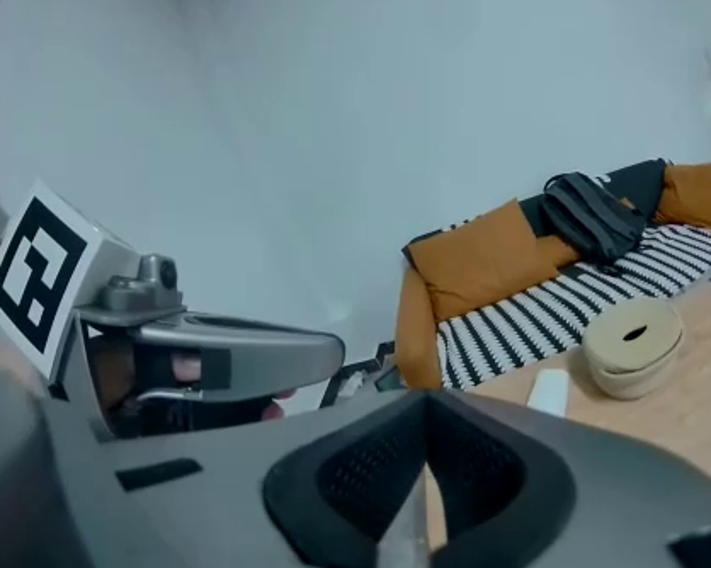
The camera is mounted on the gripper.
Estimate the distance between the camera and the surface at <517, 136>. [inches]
The image puts the surface at <517, 136> at a depth of 34.6 in.
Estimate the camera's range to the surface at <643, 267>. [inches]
From the viewpoint of this photo, the surface at <643, 267> is 21.1 in away.
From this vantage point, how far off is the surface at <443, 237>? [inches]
The depth of the surface at <443, 237> is 39.8 in.
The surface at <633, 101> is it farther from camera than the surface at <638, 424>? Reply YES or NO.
YES
